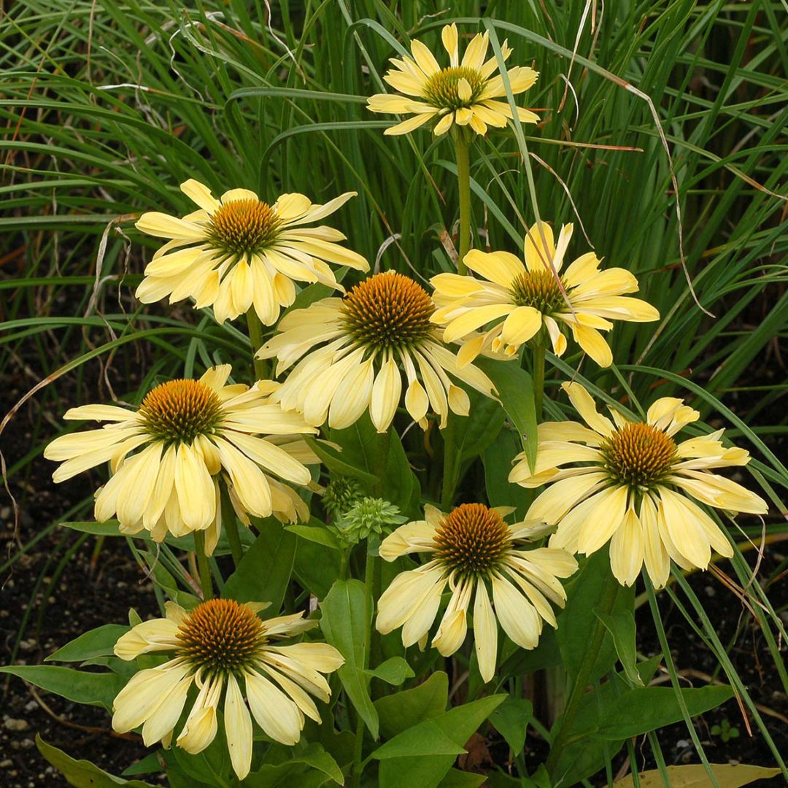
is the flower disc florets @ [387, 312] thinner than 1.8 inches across yep
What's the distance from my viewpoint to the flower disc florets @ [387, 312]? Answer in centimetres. The depth is 62.7 centimetres.
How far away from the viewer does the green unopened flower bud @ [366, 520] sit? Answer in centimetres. Looks like 60.3 centimetres.
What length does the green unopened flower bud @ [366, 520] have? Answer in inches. It's 1.0 inches long.
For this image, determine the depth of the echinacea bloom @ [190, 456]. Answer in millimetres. Roughly 615 millimetres from the viewpoint.
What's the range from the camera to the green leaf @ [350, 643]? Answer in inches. Around 24.5 inches.
